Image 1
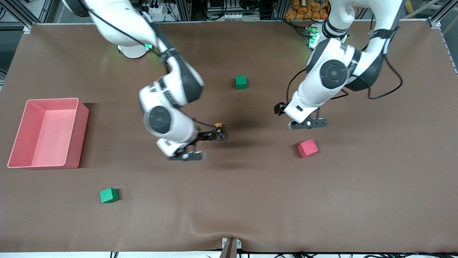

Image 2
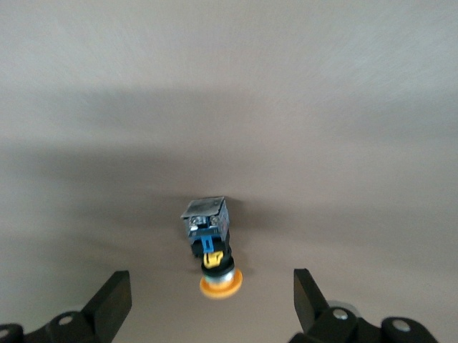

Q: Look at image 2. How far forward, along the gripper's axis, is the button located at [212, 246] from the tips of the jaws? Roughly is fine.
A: 5 cm.
